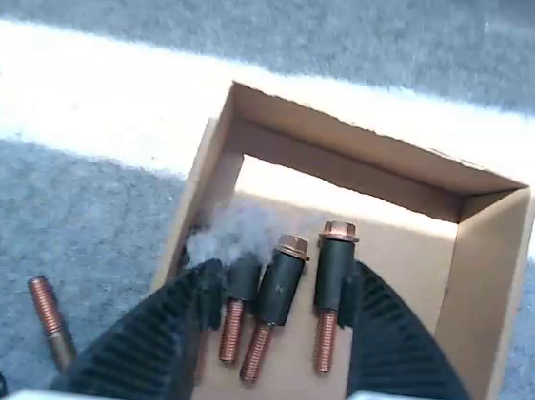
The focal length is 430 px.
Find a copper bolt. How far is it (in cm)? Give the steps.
Position in the image: (261, 339)
Edge pixels: (246, 383), (266, 323)
Size in the image = sqrt((266 - 246)**2 + (383 - 323)**2) = 63 px
Physical size ~ 3.2 cm
Distance from the camera = focal length * physical size / size in the image = 430 * 3.2 / 63 = 21.8 cm
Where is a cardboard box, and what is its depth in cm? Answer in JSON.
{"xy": [445, 223], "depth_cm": 24.3}
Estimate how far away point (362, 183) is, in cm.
23.9
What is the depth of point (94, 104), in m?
0.228
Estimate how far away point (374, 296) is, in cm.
11.1
